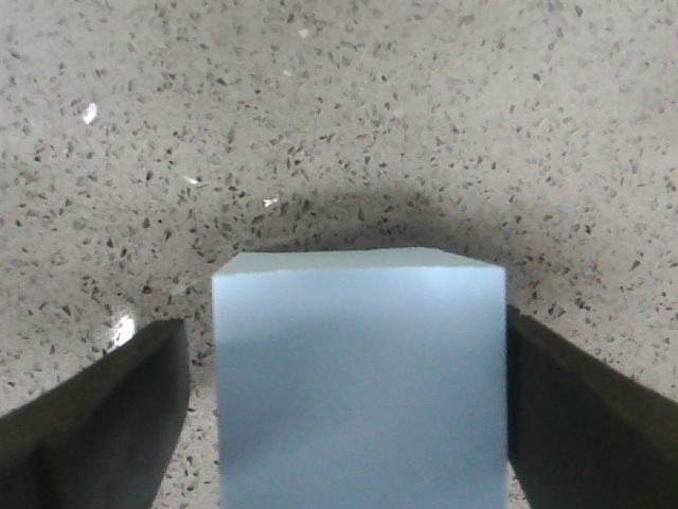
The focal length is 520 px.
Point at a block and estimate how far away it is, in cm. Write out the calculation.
Pixel: (361, 360)
Edges: (218, 378), (504, 378)
Span in pixels = 504 − 218 = 286 px
Real span ≈ 5.8 cm
Distance = focal length × real span / span in pixels = 520 × 5.8 / 286 = 10.5 cm
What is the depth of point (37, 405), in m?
0.07
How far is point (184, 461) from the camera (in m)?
0.16
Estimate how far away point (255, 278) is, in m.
0.10
